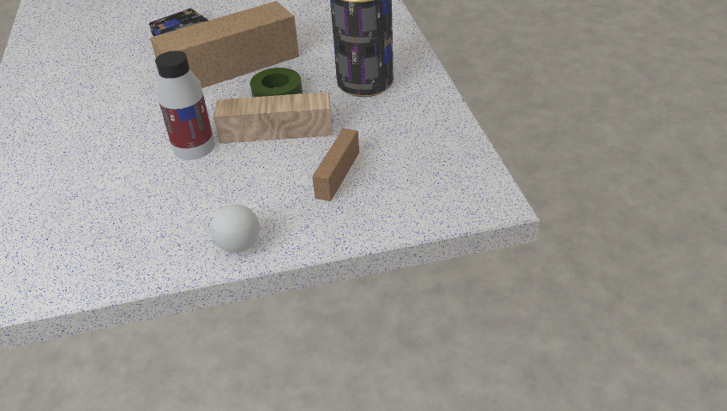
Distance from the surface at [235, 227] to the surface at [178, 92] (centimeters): 16.7
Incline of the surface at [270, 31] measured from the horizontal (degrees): 90
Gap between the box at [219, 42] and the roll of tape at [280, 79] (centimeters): 3.5
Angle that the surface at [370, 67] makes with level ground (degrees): 90
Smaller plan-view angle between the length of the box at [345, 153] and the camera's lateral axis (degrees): 70
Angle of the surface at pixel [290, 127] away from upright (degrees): 0
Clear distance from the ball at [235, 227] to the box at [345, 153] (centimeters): 6.7
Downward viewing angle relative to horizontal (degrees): 42
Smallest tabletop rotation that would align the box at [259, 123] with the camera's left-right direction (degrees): 3
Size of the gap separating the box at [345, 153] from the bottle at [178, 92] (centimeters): 13.4
